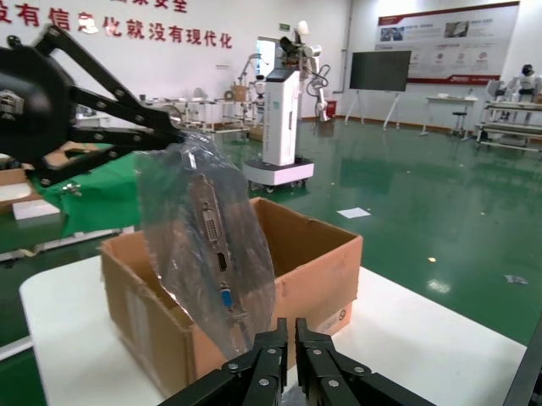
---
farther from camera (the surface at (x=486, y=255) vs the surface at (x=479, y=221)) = surface at (x=479, y=221)
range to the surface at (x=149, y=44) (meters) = 5.8
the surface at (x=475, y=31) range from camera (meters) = 5.6
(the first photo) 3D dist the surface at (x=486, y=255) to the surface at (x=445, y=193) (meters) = 1.4
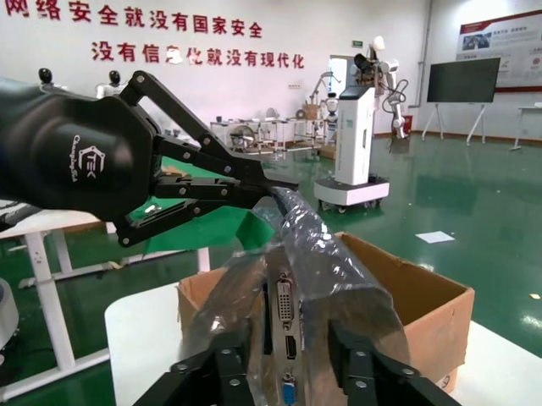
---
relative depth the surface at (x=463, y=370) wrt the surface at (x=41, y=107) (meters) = 0.3
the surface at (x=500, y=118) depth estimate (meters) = 6.0
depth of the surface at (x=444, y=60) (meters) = 6.5
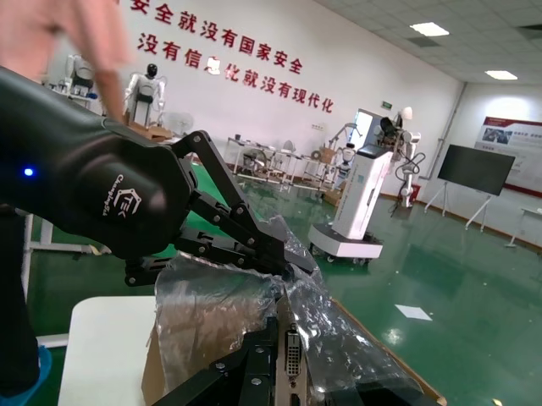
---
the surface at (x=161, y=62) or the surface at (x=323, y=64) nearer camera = surface at (x=161, y=62)
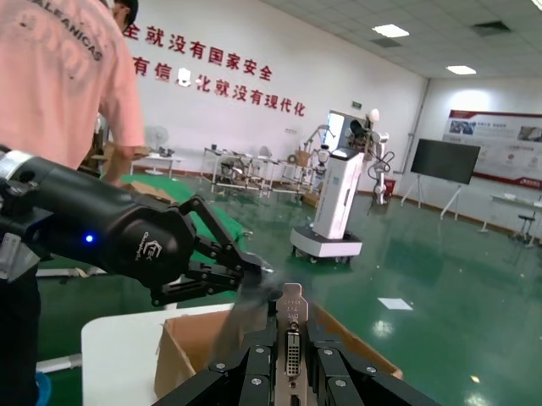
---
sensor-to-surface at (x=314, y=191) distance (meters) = 6.4
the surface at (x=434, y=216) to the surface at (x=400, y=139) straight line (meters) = 2.1
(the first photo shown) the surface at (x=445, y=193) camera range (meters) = 3.5
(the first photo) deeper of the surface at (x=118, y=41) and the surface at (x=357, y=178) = surface at (x=118, y=41)
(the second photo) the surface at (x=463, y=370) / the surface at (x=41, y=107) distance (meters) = 0.6
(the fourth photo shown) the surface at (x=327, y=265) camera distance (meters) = 3.4
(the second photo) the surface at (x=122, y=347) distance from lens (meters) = 0.6
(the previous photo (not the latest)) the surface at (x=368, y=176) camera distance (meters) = 3.1
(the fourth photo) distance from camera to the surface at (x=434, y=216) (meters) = 7.1
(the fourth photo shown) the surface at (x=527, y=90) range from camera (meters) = 6.1
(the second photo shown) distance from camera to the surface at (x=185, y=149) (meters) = 0.2
